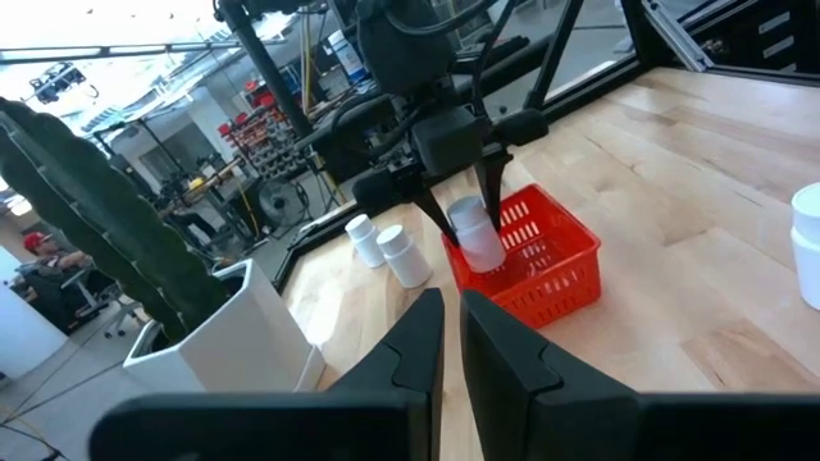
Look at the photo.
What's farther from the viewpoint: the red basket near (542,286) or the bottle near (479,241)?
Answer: the bottle
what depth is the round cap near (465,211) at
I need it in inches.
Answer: 16.0 inches
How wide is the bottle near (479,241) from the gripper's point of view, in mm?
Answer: 37 millimeters
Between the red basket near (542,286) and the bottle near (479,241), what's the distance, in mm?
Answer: 100 millimeters
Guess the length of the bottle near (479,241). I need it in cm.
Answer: 7.8 centimeters
